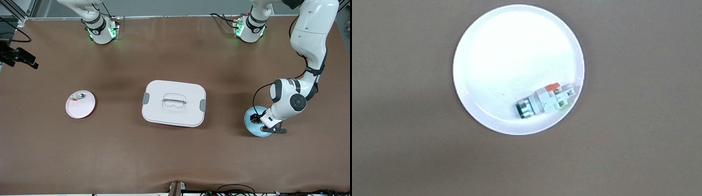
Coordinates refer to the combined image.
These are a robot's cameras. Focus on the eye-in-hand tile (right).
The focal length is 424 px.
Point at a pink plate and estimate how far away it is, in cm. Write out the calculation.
Position in the image: (512, 58)
Opposite edges: (452, 70), (584, 70)
Span in pixels = 584 - 452 = 132 px
Actual span ≈ 18.6 cm
Distance = focal length × actual span / span in pixels = 424 × 18.6 / 132 = 59.7 cm
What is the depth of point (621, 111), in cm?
61.6
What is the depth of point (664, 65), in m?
0.608
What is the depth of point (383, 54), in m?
0.606
